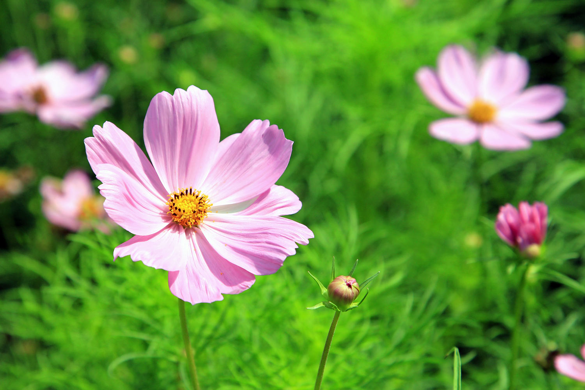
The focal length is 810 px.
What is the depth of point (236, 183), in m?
0.294
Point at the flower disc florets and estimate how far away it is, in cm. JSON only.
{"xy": [188, 207], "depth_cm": 28.8}
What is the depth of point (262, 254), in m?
0.262
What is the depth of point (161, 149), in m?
0.281
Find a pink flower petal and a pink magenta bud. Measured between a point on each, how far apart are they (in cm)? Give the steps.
Pink flower petal: pixel (254, 240), depth ~ 27.2 cm
Pink magenta bud: pixel (343, 291), depth ~ 24.5 cm
Difference across the image ~ 3.1 cm
Depth difference = 27.2 - 24.5 = 2.7 cm
Total distance = sqrt(difference across the image**2 + depth difference**2) = sqrt(3.1**2 + 2.7**2) = 4.1 cm
